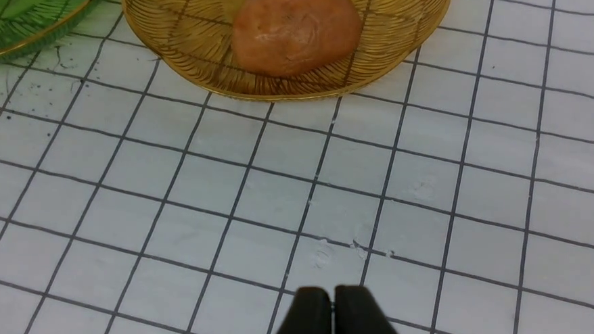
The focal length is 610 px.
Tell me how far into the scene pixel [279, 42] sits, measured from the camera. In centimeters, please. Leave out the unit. 42.1
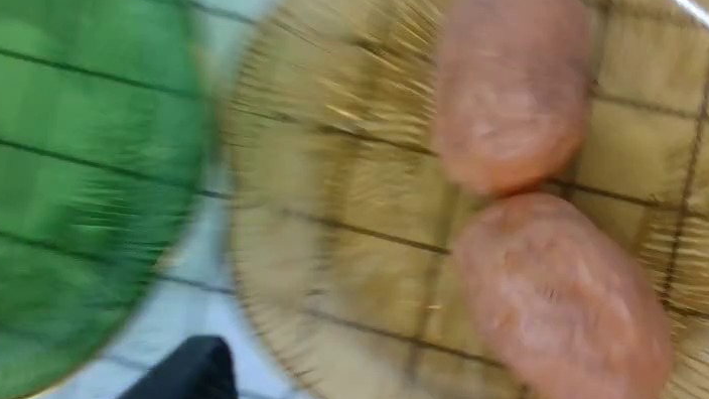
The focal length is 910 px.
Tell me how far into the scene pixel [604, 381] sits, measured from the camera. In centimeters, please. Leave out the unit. 31.7
